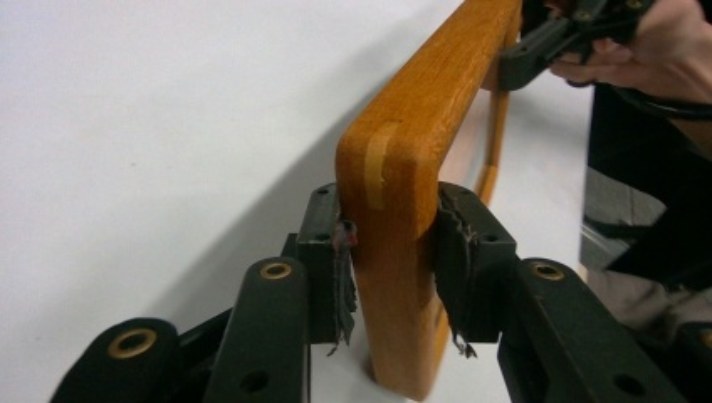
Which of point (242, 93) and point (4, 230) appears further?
point (242, 93)

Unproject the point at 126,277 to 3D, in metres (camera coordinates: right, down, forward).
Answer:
(-0.095, 0.031, 0.150)

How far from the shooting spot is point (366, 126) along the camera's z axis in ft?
0.28

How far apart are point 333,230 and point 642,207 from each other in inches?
75.62

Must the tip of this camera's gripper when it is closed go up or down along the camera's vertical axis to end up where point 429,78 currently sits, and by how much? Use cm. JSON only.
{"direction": "up", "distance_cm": 4.4}

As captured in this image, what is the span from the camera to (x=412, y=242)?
8.8 cm

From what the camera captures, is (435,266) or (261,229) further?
(261,229)

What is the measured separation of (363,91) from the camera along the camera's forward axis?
0.918ft

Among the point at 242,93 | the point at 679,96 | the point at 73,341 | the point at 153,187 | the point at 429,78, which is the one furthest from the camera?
the point at 679,96

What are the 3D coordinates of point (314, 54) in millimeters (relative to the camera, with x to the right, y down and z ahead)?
(-33, -116, 288)

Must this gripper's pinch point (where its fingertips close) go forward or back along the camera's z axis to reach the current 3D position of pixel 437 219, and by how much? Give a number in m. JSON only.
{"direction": "back", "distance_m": 0.023}

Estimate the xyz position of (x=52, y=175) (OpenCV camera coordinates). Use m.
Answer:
(-0.138, -0.012, 0.164)

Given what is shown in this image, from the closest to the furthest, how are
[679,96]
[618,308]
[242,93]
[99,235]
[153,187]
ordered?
[99,235] < [153,187] < [242,93] < [679,96] < [618,308]

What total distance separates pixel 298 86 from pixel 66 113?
13.5 centimetres

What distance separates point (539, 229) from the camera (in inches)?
9.92

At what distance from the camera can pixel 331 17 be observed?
1.084ft

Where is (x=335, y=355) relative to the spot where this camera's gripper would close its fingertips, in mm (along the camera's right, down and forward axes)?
(-19, 60, 47)

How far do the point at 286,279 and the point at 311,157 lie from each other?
6.30 inches

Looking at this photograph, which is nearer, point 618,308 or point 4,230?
point 4,230

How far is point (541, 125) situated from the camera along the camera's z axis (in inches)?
13.40

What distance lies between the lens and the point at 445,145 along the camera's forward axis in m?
0.09

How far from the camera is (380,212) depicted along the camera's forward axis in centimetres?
8.7

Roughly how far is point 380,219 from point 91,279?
0.13 meters

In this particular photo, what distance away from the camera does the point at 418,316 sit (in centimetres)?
10.3

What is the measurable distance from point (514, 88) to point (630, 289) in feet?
0.90

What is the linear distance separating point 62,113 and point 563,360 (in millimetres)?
233

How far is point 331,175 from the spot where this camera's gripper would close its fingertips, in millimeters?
110
